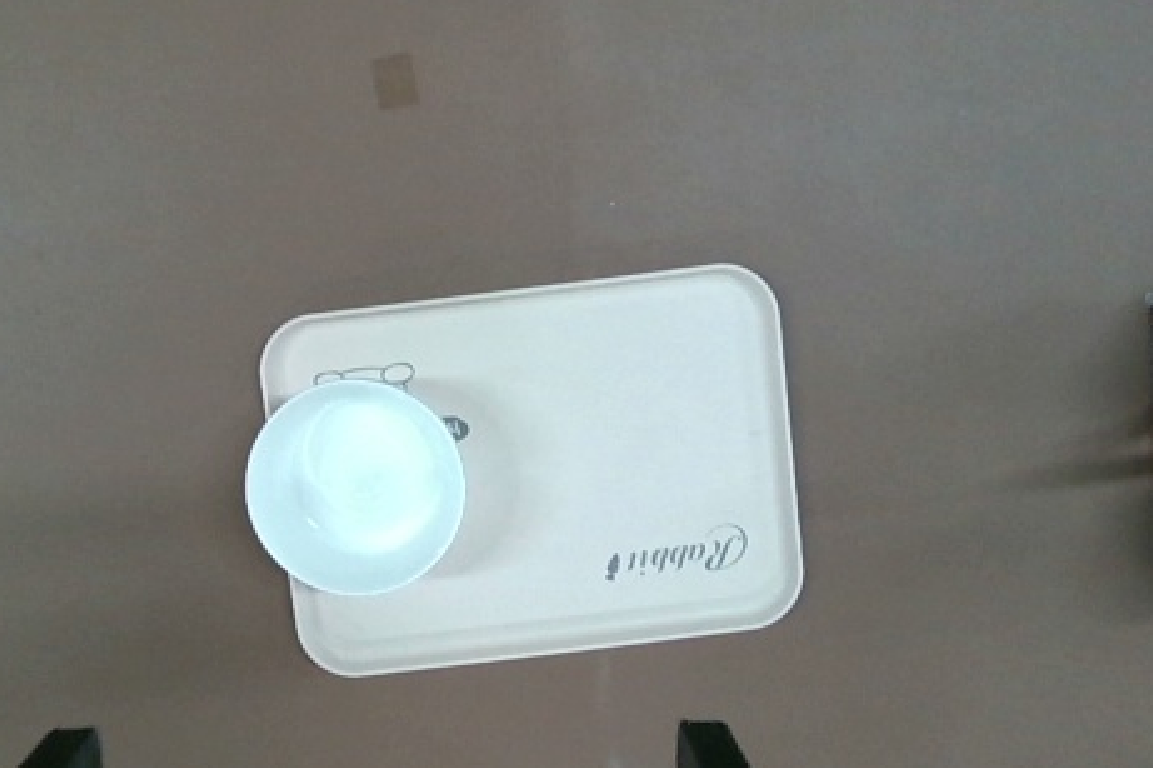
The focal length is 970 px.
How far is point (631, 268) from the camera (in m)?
0.57
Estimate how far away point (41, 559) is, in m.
0.59
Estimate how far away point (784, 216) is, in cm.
56.7
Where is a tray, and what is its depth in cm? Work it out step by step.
Position in the image: (616, 404)
Endpoints: (513, 292), (557, 652)
Size in pixels = √((557 − 513)² + (652 − 292)²) = 363 px
Physical size ≈ 22.0 cm
Distance = focal length × physical size / size in pixels = 970 × 22.0 / 363 = 58.8 cm
